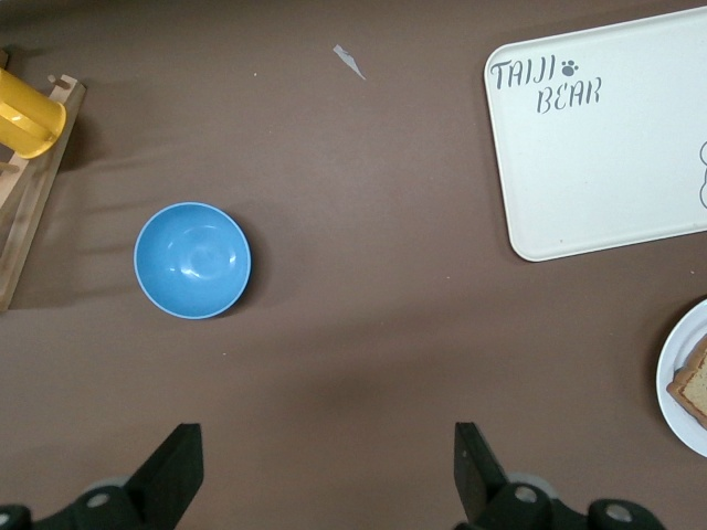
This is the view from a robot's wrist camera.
What forward distance along the gripper's axis separates the fingertips from the blue bowl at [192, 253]? Answer in a sentence.
=> That'd be 14.3 in.
Looking at the image, how far left or right of the fingertips is the blue bowl? Tell me briefly.
=> 7.5 in to the left, approximately.
